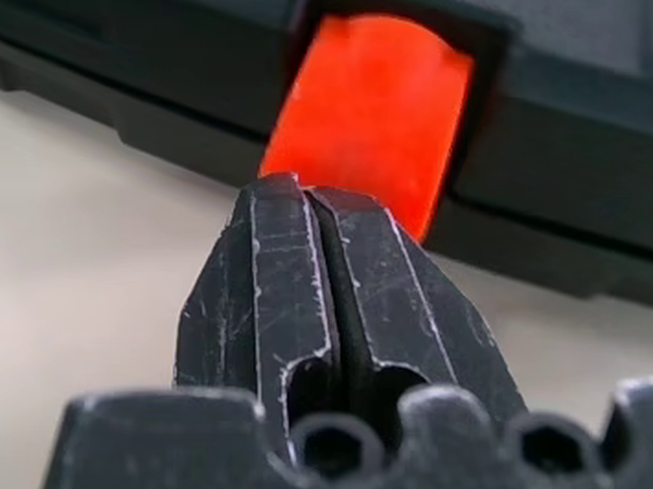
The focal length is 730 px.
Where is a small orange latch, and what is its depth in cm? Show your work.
Pixel: (374, 107)
Endpoints: (296, 80), (452, 146)
Span in pixels = sqrt((452 - 296)^2 + (146 - 80)^2) = 169 px
Actual span ≈ 2.8 cm
Distance = focal length * actual span / span in pixels = 730 * 2.8 / 169 = 12.1 cm
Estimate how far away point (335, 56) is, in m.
0.124
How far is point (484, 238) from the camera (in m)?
0.151
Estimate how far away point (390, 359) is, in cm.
6.2
